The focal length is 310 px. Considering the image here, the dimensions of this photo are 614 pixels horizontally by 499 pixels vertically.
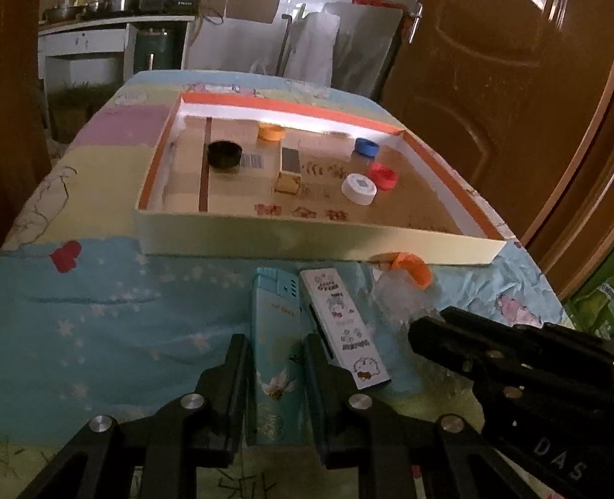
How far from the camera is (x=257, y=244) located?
6.95 inches

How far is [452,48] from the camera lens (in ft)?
2.379

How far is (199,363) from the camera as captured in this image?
4.98 inches

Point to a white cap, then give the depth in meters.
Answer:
[359, 188], 0.257 meters

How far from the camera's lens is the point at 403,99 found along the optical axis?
1.002 metres

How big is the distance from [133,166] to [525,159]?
0.741m

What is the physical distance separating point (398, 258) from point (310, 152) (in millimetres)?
158

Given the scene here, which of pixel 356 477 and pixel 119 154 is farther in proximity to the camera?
pixel 119 154

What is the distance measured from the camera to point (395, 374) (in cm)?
15.2

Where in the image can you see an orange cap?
[413, 268]

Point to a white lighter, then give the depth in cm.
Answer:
(346, 330), 15.5 cm

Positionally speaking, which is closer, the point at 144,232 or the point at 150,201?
the point at 144,232

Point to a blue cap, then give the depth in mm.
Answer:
(366,147), 341 mm

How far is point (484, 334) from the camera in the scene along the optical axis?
130 millimetres

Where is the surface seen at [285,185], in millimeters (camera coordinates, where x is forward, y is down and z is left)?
(238, -51, 17)

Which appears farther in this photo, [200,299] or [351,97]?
[351,97]

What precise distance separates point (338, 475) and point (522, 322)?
0.218 meters

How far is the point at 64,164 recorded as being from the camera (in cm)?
19.6

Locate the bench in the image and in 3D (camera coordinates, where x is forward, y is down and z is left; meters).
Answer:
(108,305), at (0.130, 0.028, 0.101)

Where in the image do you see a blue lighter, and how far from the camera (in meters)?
(274, 340), 0.118 meters

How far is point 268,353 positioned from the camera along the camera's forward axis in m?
0.114

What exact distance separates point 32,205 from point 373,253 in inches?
10.00

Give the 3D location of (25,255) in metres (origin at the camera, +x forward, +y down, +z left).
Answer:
(0.128, 0.001, 0.173)
